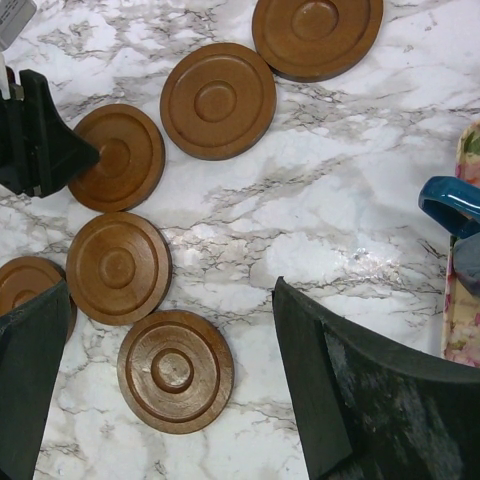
the floral tray near (x=474, y=320) lateral offset	22 centimeters to the right
lateral move to align with the dark blue cup near (x=465, y=209)	16 centimeters to the right
